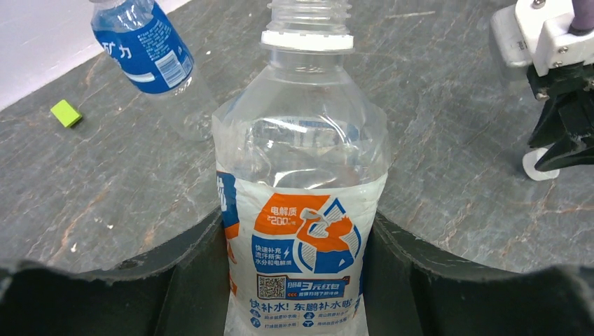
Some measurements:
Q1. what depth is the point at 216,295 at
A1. 9.9 cm or so.

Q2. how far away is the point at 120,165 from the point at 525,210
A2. The distance is about 47.4 cm.

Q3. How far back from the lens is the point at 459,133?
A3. Somewhere near 34.1 cm.

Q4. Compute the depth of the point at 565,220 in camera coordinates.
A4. Close to 28.3 cm.

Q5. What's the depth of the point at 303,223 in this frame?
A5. 9.7 cm.

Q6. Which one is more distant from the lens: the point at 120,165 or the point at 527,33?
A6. The point at 120,165 is further.

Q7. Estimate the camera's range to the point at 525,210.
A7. Its depth is about 29.3 cm.

